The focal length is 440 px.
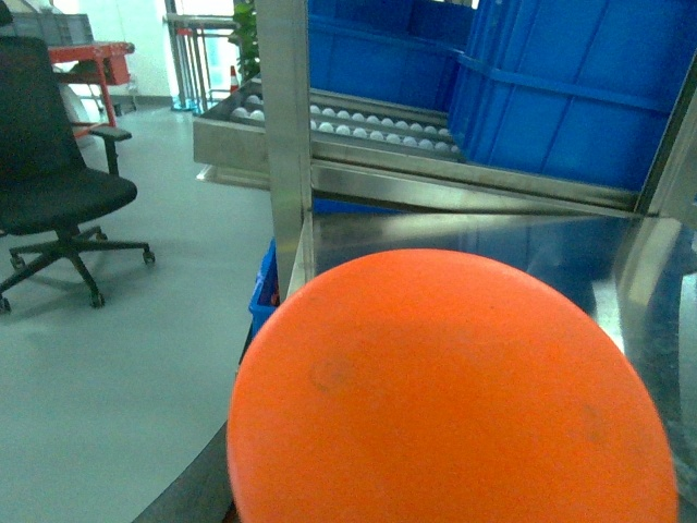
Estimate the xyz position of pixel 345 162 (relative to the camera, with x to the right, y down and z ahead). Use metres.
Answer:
(-0.017, -0.181, 0.741)

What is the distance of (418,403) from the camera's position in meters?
0.06

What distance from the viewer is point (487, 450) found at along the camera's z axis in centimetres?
6.1

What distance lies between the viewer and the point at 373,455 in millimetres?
61

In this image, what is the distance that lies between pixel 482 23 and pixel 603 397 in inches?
36.64

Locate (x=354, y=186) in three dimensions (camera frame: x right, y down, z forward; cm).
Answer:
(-0.3, -13.6, 71.7)

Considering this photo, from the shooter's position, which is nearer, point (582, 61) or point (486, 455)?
point (486, 455)

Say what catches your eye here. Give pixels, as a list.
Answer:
- black office chair [54, 165]

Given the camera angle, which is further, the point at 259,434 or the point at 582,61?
the point at 582,61

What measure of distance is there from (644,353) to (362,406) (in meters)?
0.47

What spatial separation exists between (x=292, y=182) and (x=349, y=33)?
1.741 feet

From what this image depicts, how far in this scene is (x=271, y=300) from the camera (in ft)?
3.50

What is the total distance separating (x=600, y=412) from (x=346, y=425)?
0.04 meters

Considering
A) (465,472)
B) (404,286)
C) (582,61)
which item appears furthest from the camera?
(582,61)

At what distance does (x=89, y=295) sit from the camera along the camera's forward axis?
188.6 centimetres

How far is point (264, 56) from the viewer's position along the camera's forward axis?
0.59 metres

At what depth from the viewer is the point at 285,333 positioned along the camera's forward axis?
0.07 meters

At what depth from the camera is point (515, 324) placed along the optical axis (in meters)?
0.07
